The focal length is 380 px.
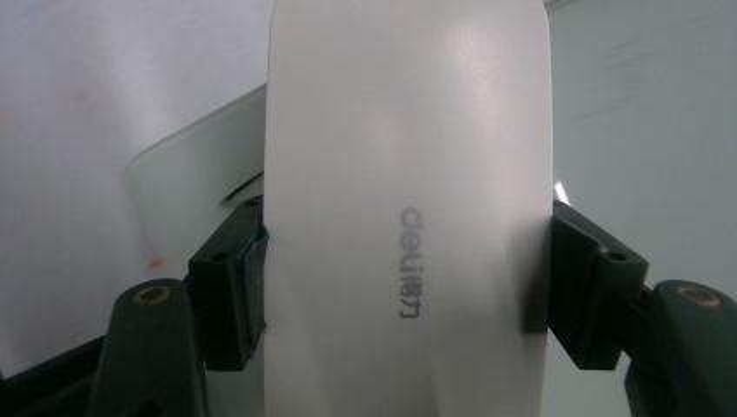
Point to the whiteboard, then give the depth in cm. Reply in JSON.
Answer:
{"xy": [644, 131], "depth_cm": 10.0}

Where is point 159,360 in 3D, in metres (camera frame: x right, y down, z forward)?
(-0.028, 0.021, 0.050)

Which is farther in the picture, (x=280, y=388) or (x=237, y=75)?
(x=237, y=75)

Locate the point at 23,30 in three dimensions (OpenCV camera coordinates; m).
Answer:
(-0.107, -0.055, 0.117)

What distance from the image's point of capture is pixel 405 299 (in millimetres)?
81

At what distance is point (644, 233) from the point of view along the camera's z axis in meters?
0.103

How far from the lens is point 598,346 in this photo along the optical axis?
72 millimetres

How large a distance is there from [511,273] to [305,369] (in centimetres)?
4.9

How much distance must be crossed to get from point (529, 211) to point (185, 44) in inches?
6.33

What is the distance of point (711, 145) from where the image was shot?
0.097 m

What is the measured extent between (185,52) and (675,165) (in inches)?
7.21

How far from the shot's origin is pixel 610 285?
0.068 metres

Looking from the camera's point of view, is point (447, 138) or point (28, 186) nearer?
point (447, 138)

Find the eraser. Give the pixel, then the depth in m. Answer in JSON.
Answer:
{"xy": [409, 200], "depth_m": 0.080}

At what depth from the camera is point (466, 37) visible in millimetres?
80

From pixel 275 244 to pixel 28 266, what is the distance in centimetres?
7.2

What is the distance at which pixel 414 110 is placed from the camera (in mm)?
80

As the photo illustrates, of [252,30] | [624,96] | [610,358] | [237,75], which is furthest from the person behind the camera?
[252,30]

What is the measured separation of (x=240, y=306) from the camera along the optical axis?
70mm
